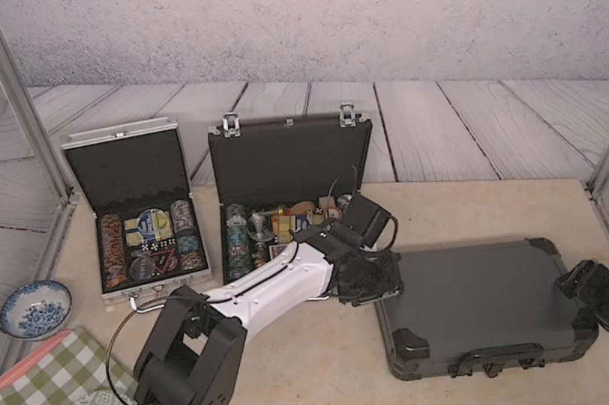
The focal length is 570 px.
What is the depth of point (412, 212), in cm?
119.3
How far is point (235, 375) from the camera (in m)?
0.570
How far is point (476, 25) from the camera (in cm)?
99.6
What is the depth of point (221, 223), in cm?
113.4
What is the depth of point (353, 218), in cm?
79.0
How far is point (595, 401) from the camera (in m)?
0.926
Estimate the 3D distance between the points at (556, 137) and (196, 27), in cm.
75.5
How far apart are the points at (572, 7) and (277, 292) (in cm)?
74.5
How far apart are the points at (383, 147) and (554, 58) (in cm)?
36.0
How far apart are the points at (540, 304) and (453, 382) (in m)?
0.201
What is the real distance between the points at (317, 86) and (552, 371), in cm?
66.0
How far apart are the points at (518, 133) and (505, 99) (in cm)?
10.0
